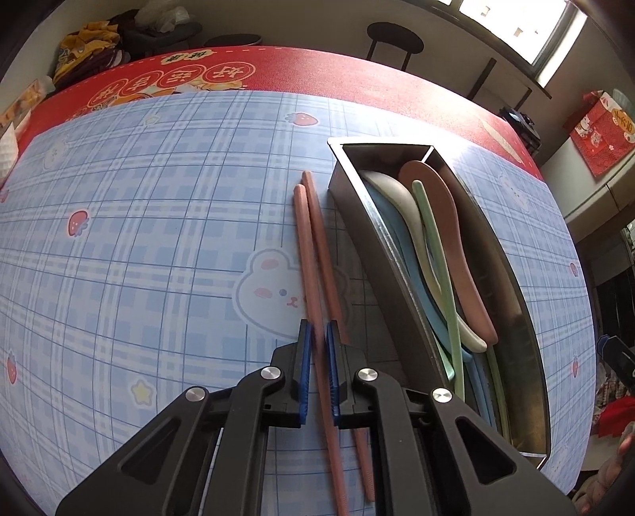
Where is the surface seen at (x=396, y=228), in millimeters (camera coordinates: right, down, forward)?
(49, -22, 142)

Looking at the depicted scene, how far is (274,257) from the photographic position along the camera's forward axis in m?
0.144

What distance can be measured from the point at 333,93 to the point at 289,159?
14.1cm

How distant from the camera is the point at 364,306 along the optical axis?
14.2cm

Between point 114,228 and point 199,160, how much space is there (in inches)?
3.32

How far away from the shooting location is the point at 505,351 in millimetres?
129

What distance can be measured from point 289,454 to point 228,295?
0.095m

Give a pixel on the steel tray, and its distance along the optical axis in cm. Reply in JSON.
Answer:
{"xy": [397, 286], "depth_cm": 11.5}

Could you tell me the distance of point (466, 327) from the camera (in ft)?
0.414

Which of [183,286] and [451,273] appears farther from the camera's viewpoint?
[451,273]

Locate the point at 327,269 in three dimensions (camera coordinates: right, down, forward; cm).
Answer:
(0.7, 0.3, 14.4)

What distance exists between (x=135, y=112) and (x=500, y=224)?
16.78 inches

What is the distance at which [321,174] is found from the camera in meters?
0.178

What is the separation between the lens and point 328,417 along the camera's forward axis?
112 mm

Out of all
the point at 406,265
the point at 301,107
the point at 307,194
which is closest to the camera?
the point at 406,265

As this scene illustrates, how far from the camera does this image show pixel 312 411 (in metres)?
0.113

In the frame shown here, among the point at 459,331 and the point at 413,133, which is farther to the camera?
the point at 413,133

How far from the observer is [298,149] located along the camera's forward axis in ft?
0.606

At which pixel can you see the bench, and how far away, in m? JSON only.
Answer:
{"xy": [139, 237], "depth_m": 0.132}
